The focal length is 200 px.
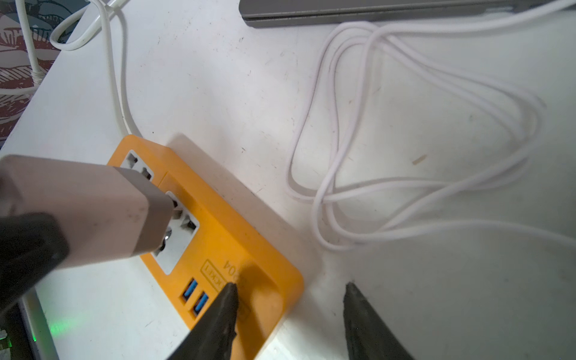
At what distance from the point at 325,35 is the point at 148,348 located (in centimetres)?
23.9

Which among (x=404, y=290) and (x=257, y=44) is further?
(x=257, y=44)

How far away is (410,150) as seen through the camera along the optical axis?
0.111 m

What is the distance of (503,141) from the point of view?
99 millimetres

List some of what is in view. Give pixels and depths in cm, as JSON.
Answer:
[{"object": "orange power strip", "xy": [236, 243], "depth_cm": 10.2}]

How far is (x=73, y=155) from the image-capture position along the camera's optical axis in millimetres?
209

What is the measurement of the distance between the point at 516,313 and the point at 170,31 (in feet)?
0.998

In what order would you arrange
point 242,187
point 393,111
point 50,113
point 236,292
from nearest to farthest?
point 236,292 < point 393,111 < point 242,187 < point 50,113

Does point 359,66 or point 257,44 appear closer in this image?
point 359,66

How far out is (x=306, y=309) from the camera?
0.373 feet

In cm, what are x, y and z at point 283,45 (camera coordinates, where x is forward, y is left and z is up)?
(15.0, 0.3, 9.2)

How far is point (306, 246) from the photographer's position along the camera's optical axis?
0.392 feet

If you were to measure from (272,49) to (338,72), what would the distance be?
0.183 ft

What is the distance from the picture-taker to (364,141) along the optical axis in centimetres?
11.9

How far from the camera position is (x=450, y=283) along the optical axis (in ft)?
0.314

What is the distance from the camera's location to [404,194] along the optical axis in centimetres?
10.8

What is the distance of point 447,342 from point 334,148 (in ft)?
0.338

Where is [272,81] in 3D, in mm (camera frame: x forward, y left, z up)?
(148, 11, 66)
